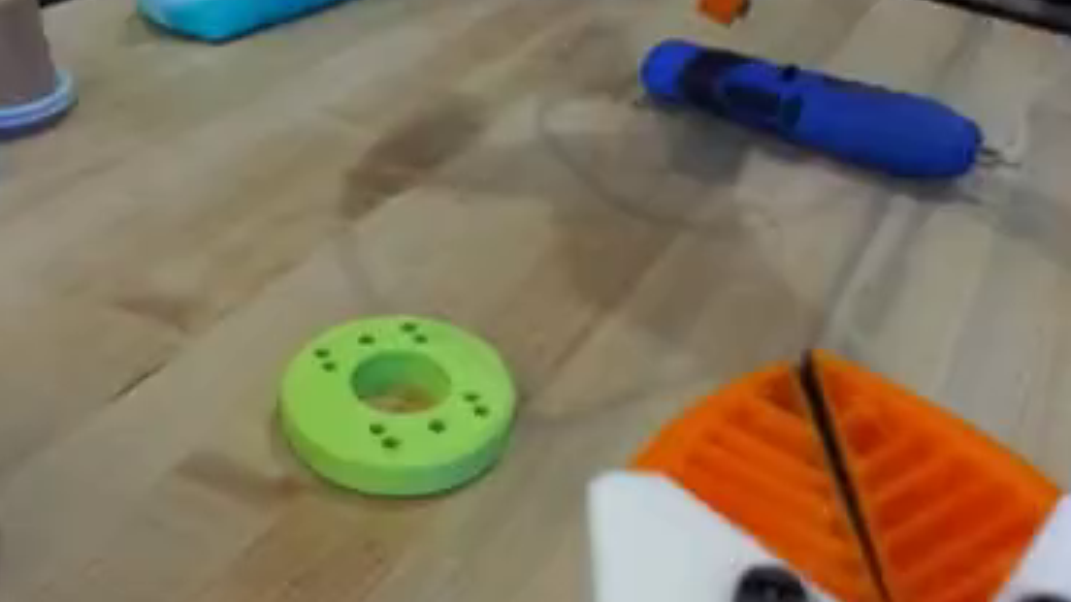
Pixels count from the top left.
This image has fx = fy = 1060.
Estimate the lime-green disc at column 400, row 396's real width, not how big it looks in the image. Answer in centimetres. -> The lime-green disc at column 400, row 396: about 8.6 cm.
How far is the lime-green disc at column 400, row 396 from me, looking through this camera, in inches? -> Its depth is about 16.5 in.
